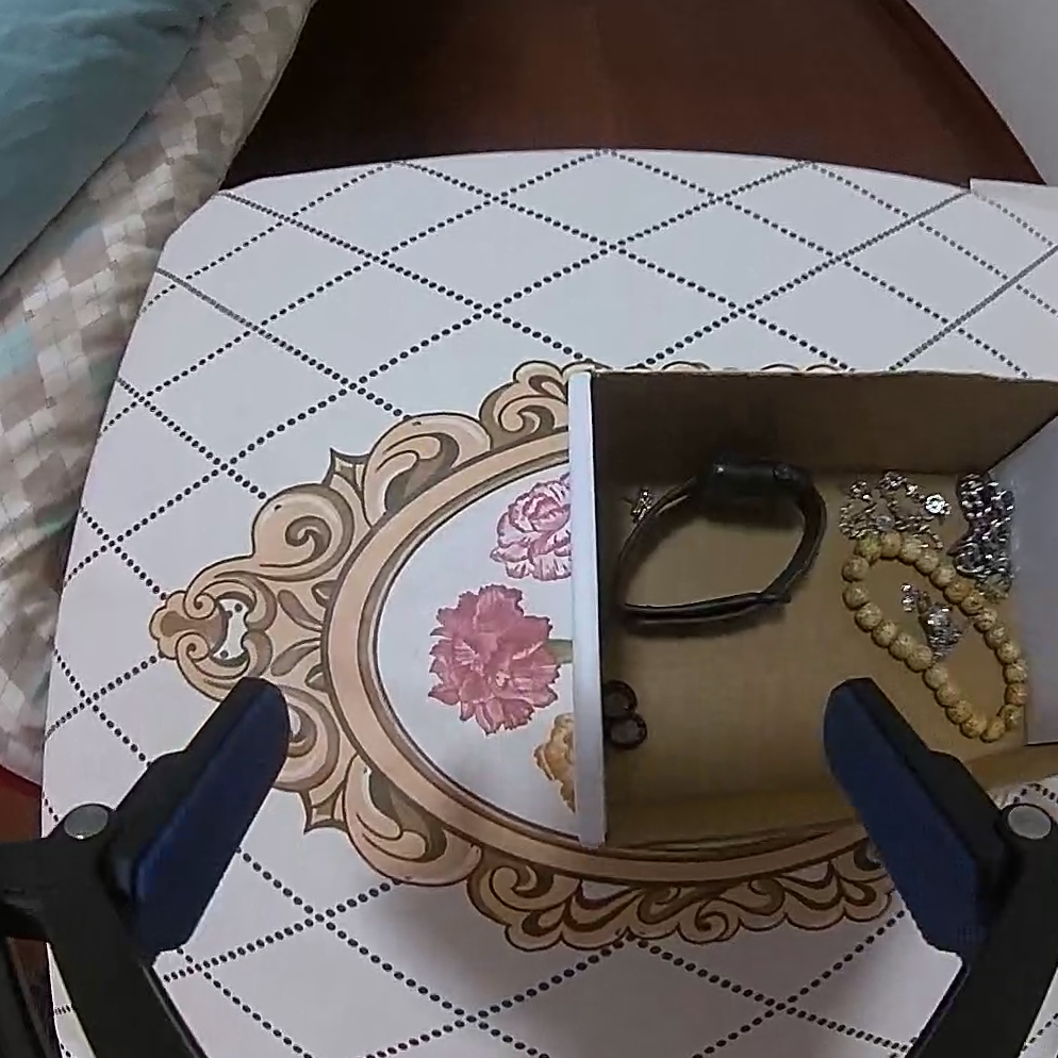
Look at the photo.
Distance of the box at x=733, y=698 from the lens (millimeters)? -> 204 mm
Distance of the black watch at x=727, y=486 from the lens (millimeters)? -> 203 mm
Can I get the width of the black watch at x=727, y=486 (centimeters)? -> 6.7 cm
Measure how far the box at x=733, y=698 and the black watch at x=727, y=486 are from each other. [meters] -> 0.070 m
